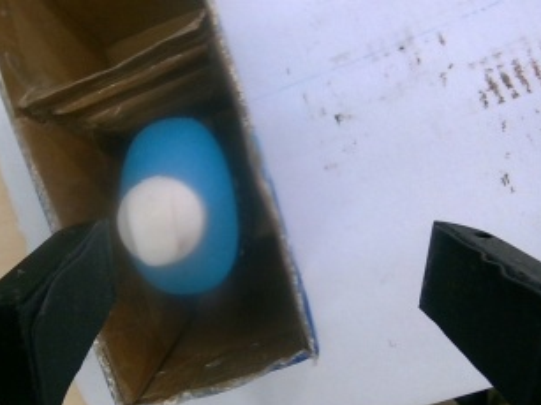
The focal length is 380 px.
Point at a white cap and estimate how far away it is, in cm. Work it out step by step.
Position in the image: (163, 210)
Edge pixels: (129, 251), (191, 190)
Span in pixels = sqrt((191 - 129)^2 + (251 - 190)^2) = 87 px
Real span ≈ 3.1 cm
Depth = focal length * real span / span in pixels = 380 * 3.1 / 87 = 13.5 cm
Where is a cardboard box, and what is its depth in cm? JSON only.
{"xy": [76, 101], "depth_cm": 20.7}
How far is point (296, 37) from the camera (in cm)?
32.2
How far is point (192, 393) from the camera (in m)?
0.176
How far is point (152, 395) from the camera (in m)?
0.188
